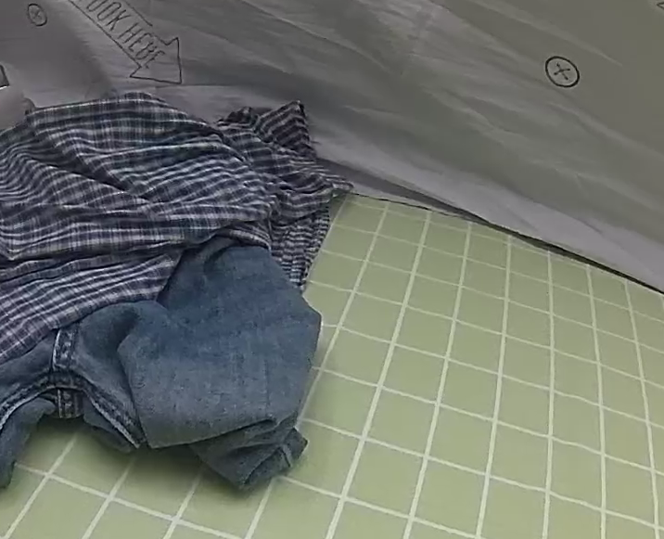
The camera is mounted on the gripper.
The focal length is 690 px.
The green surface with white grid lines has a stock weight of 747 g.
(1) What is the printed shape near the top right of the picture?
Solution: A circle with a cross inside
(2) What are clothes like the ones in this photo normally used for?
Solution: Being worn on the body
(3) Tell me the distance from the viewpoint to the green grid mat located at x=393, y=464. A rough figure will do.
Solution: 0.38 meters
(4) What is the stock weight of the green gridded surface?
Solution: The green gridded surface has a stock weight of 747 g.
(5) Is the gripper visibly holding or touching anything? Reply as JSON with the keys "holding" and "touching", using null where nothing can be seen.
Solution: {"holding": null, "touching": null}
